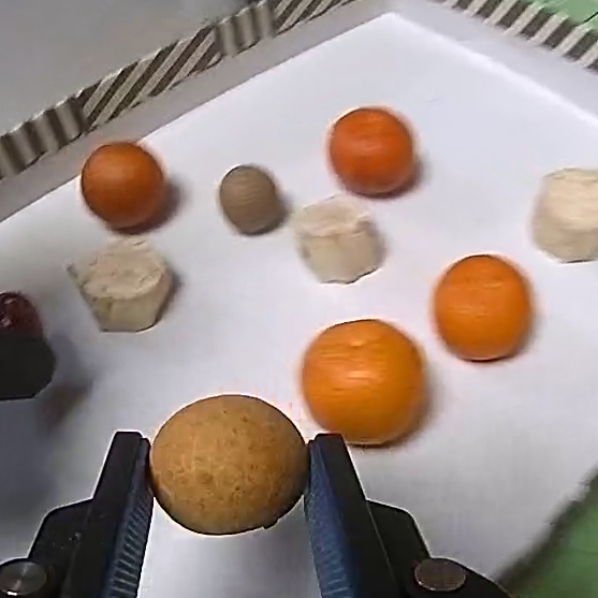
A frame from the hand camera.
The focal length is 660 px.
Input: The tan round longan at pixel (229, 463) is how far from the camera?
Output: roughly 4.2 inches
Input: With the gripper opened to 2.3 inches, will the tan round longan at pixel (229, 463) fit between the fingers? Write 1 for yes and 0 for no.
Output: 1
